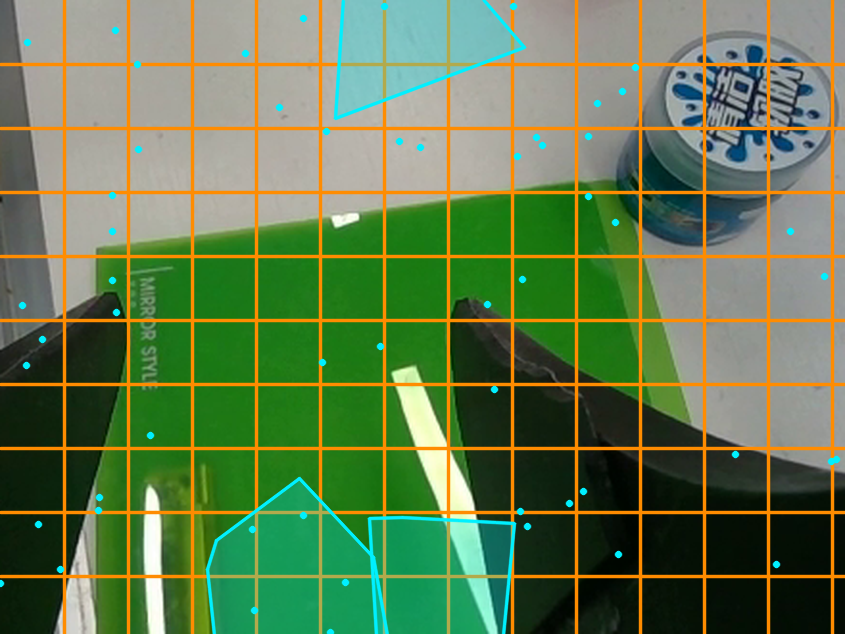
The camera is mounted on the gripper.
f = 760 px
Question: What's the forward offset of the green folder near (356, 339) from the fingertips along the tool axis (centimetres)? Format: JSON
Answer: {"answer_cm": 9.4}

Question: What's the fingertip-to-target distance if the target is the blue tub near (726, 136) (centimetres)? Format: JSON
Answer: {"answer_cm": 20.8}

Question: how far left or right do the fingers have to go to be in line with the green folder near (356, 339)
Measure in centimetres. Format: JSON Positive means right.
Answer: {"right_cm": 2.3}

